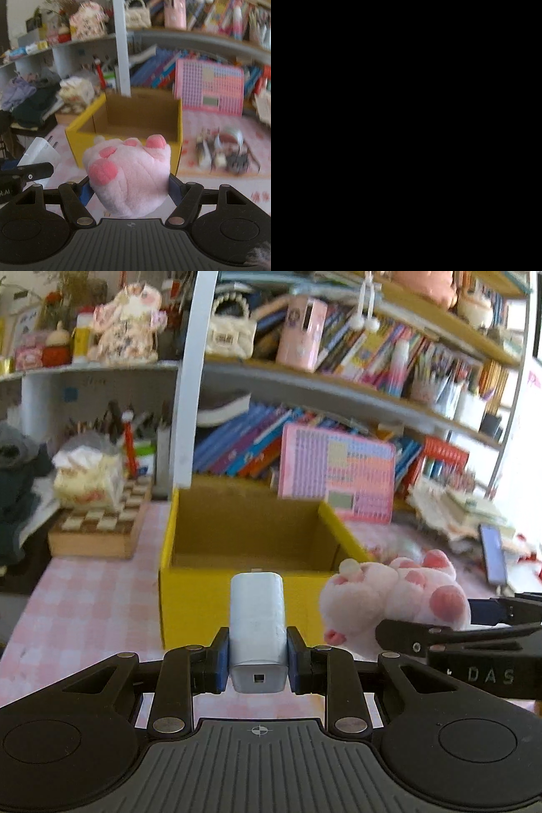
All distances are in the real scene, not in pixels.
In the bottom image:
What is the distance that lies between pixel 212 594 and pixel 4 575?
360 millimetres

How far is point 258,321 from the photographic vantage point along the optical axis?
0.57m

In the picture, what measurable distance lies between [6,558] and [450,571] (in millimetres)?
554

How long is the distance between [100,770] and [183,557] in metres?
0.47

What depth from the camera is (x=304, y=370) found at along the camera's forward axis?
59.9 centimetres

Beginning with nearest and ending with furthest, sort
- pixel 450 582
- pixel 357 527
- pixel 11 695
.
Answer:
pixel 450 582 < pixel 11 695 < pixel 357 527

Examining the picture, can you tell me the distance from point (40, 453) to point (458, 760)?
2.405 feet

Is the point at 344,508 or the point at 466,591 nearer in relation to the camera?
the point at 466,591

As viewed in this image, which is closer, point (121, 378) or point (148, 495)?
point (148, 495)

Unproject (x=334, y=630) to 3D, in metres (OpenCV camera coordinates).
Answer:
(0.042, 0.058, 0.197)

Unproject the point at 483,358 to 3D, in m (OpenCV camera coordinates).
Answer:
(0.694, -0.610, 0.705)

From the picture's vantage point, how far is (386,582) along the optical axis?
0.596 feet

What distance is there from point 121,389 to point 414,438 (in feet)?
2.96

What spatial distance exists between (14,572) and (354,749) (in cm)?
51.5

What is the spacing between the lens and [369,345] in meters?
0.65

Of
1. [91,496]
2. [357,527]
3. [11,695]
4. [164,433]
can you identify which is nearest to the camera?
[11,695]

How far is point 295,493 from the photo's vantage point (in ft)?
2.33

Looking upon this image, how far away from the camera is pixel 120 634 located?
333 mm

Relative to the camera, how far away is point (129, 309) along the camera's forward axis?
433mm

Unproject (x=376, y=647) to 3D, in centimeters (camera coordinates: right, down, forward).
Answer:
(6.6, 6.5, 17.8)

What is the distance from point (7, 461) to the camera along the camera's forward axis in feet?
1.37

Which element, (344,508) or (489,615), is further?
(344,508)

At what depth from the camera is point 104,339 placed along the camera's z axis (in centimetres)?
44.6
